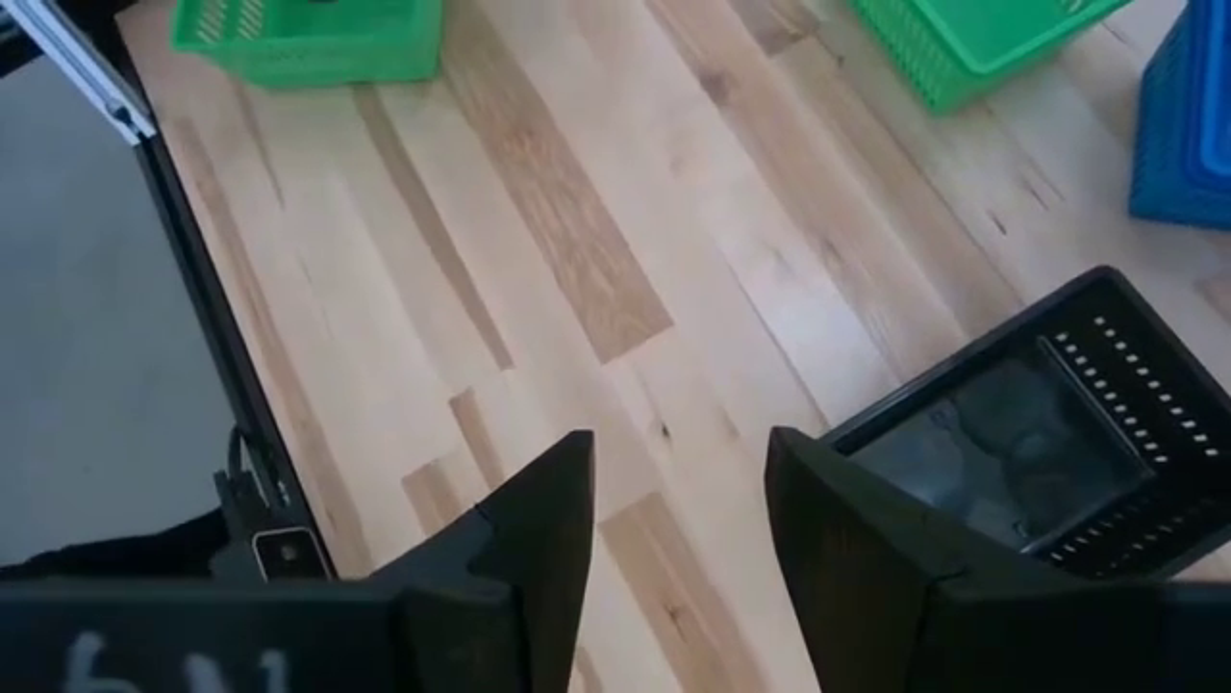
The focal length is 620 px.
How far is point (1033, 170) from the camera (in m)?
0.34
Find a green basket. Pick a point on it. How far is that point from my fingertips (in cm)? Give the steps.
Where the fingertips would meet: at (678, 455), depth ≈ 10.9 cm
Green basket: at (279, 41), depth ≈ 37.7 cm
Ahead = object depth - fingertip depth = 37.7 - 10.9 = 26.8 cm
Right of the fingertips ≈ -21.7 cm
Down from the fingertips ≈ -20.7 cm
Total distance = sqrt(ahead^2 + right^2 + down^2) = sqrt(26.8^2 + (-21.7)^2 + (-20.7)^2) = 40.2 cm
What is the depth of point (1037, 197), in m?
0.34
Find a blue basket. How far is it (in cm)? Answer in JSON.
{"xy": [1181, 166], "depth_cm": 28.0}
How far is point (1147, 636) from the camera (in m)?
0.04
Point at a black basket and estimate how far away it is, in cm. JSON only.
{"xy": [1074, 397], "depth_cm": 31.4}
